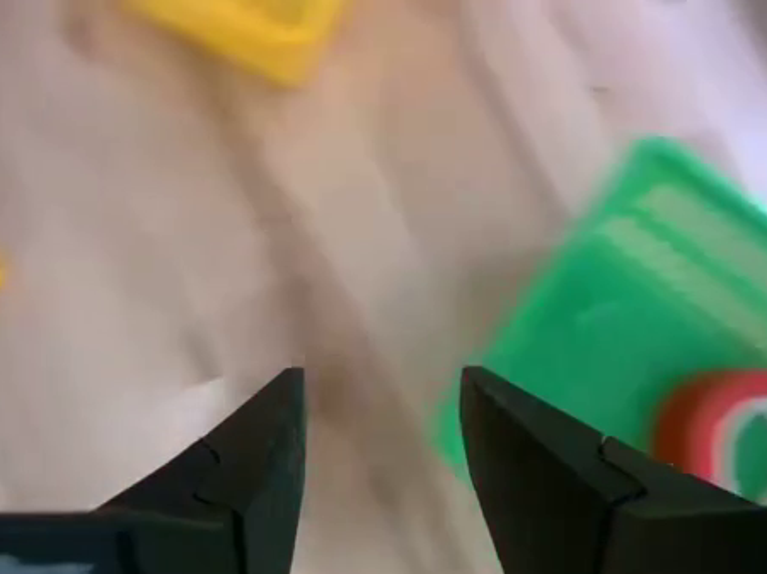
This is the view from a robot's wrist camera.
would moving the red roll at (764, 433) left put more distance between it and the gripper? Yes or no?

no

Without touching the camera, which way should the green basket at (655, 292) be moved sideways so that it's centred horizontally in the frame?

left

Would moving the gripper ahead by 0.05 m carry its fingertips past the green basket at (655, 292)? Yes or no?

no

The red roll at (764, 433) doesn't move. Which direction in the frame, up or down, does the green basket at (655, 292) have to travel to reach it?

down

